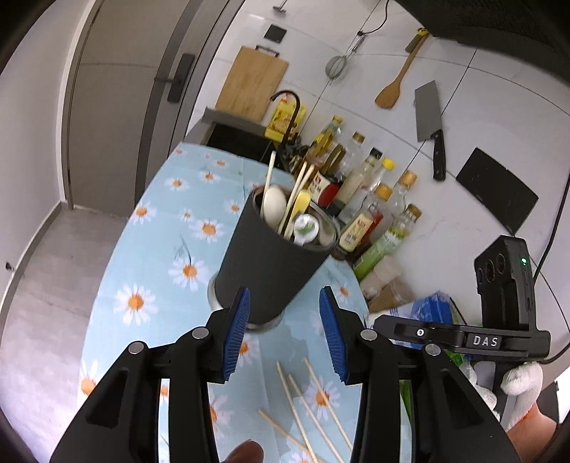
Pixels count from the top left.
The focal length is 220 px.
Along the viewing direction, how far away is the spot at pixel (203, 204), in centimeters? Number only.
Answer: 43.7
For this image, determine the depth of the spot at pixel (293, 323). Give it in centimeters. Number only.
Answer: 32.5
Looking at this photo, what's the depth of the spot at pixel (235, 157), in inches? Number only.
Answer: 27.0
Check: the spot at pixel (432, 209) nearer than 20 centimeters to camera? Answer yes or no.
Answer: No.
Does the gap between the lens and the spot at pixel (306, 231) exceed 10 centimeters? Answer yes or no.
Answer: Yes.
